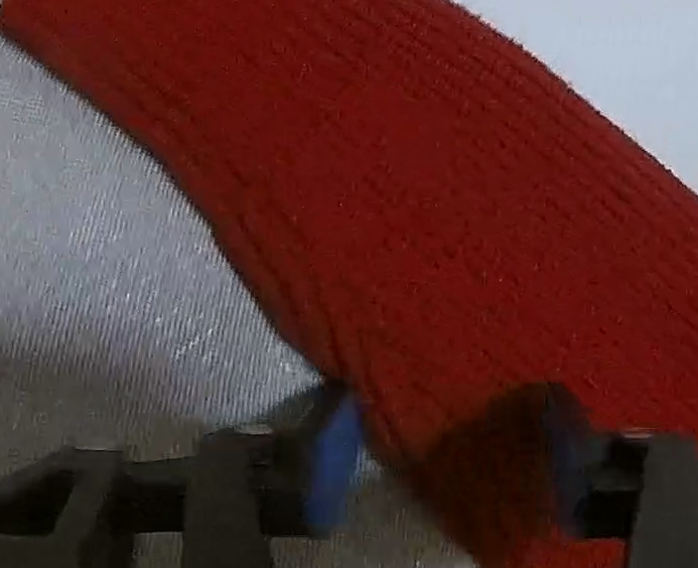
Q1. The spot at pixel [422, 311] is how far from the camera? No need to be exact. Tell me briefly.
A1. Its depth is about 15 centimetres.

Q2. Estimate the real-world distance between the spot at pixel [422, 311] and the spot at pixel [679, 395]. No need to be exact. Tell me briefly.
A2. ~6 centimetres

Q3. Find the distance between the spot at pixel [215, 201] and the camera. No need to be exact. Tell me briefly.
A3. Looks like 16 centimetres.

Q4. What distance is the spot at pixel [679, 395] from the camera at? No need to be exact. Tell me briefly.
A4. 15 centimetres or so.

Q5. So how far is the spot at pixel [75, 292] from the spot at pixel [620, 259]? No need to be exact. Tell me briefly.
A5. Somewhere around 12 centimetres.

